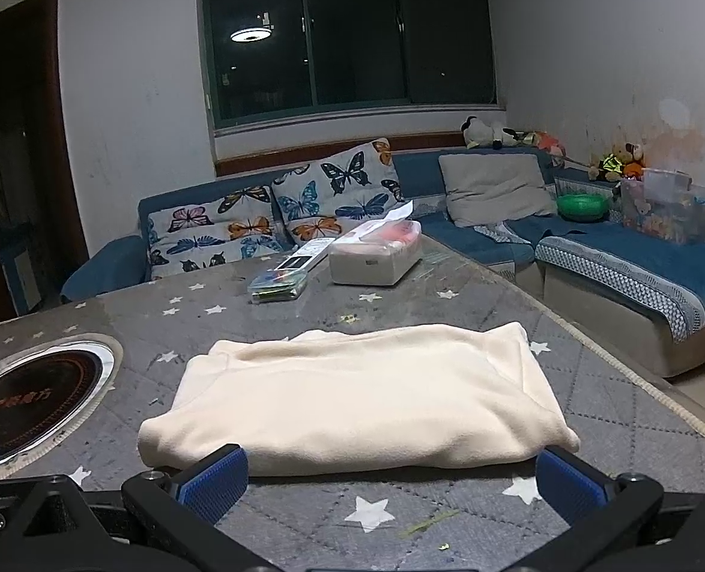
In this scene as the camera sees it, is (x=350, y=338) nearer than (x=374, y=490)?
No

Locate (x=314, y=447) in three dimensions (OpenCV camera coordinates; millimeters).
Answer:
(-23, 92, 243)

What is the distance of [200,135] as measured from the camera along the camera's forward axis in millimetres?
2120

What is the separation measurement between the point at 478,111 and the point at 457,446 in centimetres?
321.1

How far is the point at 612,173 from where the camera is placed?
6.421 feet

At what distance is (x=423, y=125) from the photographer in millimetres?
2820

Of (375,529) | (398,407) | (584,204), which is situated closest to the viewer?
(375,529)

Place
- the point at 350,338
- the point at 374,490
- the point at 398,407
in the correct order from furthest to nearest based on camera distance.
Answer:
the point at 350,338, the point at 398,407, the point at 374,490

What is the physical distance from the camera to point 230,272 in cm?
69.0

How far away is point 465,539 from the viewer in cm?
19.0

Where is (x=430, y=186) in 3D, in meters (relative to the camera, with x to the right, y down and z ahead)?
(0.402, -0.533, 2.296)

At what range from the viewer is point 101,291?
55.00 inches

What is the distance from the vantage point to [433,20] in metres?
2.83

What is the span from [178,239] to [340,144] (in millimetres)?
1164

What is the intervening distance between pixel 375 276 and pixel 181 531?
0.48m

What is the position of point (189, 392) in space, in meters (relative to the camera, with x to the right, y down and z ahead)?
(-0.121, 0.075, 0.306)

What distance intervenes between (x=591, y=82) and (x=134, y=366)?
2.64m

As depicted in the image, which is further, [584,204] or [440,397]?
[584,204]

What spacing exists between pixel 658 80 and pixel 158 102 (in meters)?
2.48

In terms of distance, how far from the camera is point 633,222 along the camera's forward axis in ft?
5.69

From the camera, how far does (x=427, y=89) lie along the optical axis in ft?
9.83

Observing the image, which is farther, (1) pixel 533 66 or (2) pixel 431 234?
(1) pixel 533 66

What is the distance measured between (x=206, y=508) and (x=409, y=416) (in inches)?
6.64
